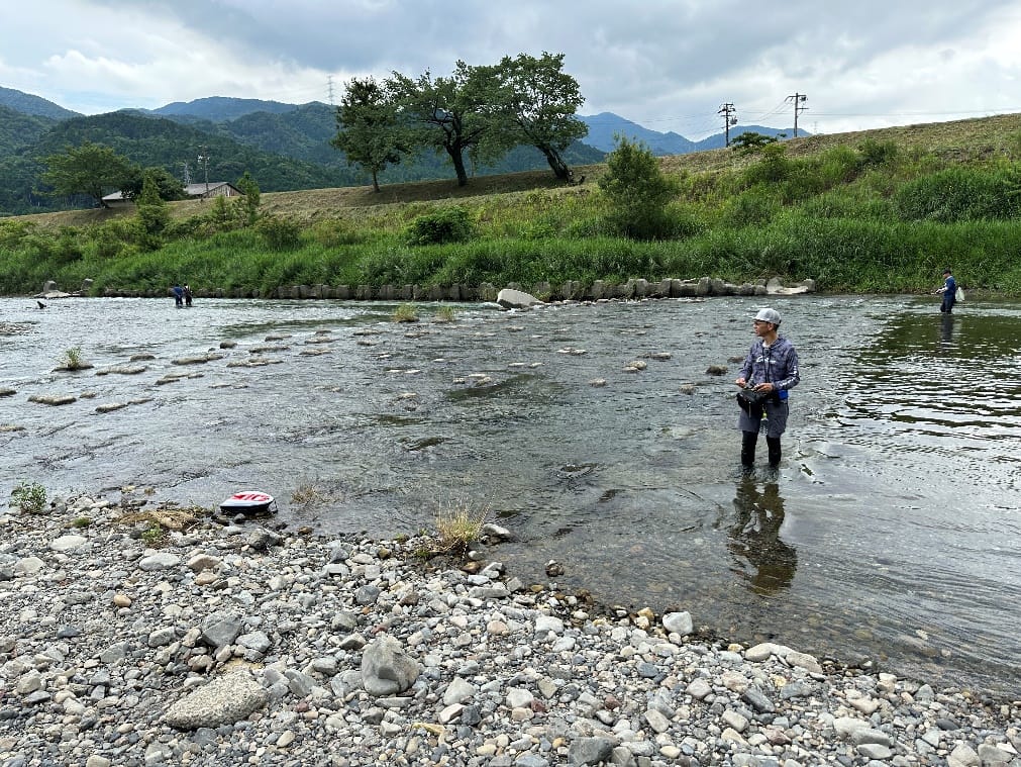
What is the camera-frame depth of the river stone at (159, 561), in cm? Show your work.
Opposite edges: (138, 564), (180, 559)
Physical size parallel to the image plane ~ 38.2 cm
Apparent size = sqrt((180 - 138)**2 + (564 - 559)**2) = 42 px
Focal length ~ 630 px
Depth = focal length * physical size / apparent size = 630 * 38.2 / 42 = 573.0 cm
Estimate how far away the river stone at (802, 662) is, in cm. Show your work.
Opposite edges: (783, 654), (822, 669)
Physical size parallel to the image plane ~ 27.6 cm
Apparent size = sqrt((822 - 783)**2 + (669 - 654)**2) = 42 px
Depth = focal length * physical size / apparent size = 630 * 27.6 / 42 = 414.0 cm
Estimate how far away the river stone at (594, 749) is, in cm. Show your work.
Opposite edges: (568, 747), (615, 747)
Physical size parallel to the image plane ~ 24.7 cm
Apparent size = 615 - 568 = 47 px
Depth = focal length * physical size / apparent size = 630 * 24.7 / 47 = 331.1 cm
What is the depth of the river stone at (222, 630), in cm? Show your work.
Opposite edges: (201, 630), (242, 630)
Physical size parallel to the image plane ~ 28.9 cm
Apparent size = 242 - 201 = 41 px
Depth = focal length * physical size / apparent size = 630 * 28.9 / 41 = 444.1 cm
